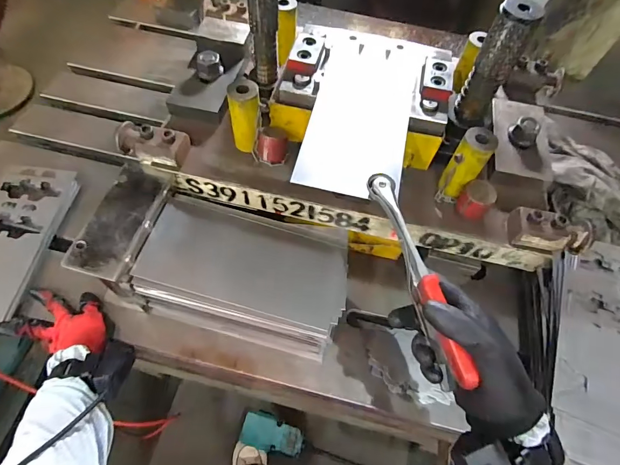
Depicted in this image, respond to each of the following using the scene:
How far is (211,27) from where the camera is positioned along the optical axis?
24.56 inches

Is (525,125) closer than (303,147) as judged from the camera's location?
No

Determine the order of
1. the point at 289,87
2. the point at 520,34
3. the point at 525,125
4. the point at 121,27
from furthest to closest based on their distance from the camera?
1. the point at 121,27
2. the point at 525,125
3. the point at 289,87
4. the point at 520,34

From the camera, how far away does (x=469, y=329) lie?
28.9cm

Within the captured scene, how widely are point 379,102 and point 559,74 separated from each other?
0.361 metres

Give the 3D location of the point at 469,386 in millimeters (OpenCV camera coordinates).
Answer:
(123, 119, 291)

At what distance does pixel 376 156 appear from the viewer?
0.448m

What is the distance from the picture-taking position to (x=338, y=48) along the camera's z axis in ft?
1.751

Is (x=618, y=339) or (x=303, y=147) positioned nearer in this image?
(x=303, y=147)

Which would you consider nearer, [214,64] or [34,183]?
[214,64]

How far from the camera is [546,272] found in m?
0.566

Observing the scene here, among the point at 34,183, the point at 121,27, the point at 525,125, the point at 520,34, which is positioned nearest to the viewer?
the point at 520,34

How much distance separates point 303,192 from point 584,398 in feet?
1.442

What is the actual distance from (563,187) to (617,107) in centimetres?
38.9

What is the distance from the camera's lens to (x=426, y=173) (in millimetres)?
538

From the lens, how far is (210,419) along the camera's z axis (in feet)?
4.177

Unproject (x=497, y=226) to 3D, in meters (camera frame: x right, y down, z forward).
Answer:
(0.255, -0.008, 0.510)

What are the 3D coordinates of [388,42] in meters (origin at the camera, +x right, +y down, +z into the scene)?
(0.115, -0.278, 0.552)

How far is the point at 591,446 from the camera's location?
454 millimetres

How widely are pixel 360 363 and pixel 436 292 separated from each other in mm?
257

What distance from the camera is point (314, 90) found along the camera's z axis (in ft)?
1.614

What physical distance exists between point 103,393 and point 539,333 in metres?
0.565

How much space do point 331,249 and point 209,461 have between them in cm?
108.5
